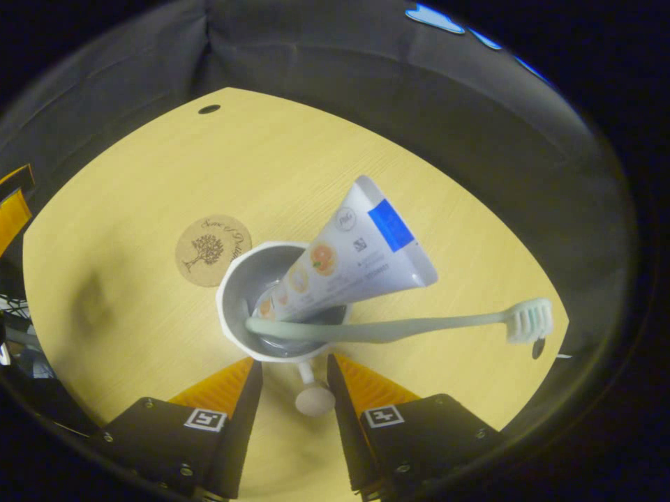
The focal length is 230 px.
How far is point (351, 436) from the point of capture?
0.07 metres

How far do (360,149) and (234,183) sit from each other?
0.21m

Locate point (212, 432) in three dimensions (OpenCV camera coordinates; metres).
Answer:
(-0.036, 0.069, 0.044)

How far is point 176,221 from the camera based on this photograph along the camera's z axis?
25.0 cm

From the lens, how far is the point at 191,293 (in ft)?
0.69

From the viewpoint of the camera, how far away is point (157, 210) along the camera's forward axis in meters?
0.26

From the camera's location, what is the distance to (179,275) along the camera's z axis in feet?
0.71

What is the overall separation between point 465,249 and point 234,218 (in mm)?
303

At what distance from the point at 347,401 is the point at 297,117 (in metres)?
0.50

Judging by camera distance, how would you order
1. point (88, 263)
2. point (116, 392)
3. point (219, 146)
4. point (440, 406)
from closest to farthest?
1. point (440, 406)
2. point (116, 392)
3. point (88, 263)
4. point (219, 146)

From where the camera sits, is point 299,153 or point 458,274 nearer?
point 458,274

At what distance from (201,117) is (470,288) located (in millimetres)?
639

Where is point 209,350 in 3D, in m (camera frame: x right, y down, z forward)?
(-0.122, 0.113, 0.184)

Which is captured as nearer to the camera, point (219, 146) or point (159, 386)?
point (159, 386)

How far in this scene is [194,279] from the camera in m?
0.22

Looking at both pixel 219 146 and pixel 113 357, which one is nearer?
pixel 113 357

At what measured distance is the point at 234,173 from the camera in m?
0.30

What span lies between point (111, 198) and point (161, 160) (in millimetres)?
126

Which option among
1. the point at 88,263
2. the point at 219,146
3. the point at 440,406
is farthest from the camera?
the point at 219,146

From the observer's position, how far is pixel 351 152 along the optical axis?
1.122ft

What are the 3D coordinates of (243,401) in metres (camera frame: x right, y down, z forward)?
(-0.038, 0.078, 0.078)

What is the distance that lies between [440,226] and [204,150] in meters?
0.40

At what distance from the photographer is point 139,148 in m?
0.33
